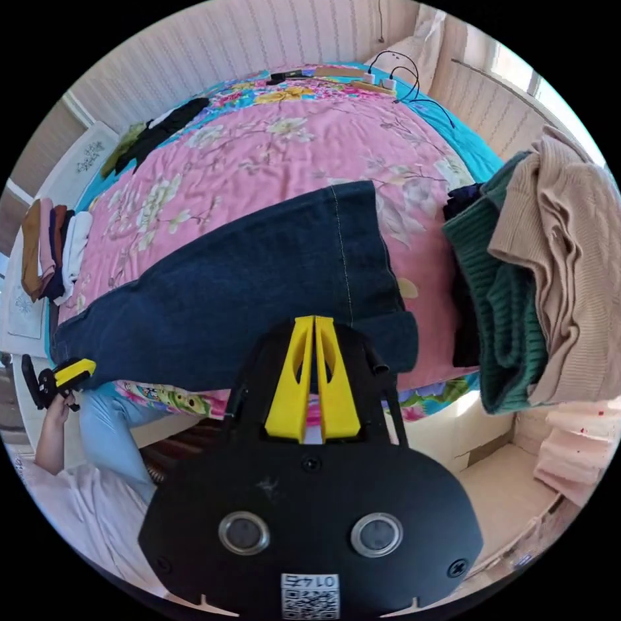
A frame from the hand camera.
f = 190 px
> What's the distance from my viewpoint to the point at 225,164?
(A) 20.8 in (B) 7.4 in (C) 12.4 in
C
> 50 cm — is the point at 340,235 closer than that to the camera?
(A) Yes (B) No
A
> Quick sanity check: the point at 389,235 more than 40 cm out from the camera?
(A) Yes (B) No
B
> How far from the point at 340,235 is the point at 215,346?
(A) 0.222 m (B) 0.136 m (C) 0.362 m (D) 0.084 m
A
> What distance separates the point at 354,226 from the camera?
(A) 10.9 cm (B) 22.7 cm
B
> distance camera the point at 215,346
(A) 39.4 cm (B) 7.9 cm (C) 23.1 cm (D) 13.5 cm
C
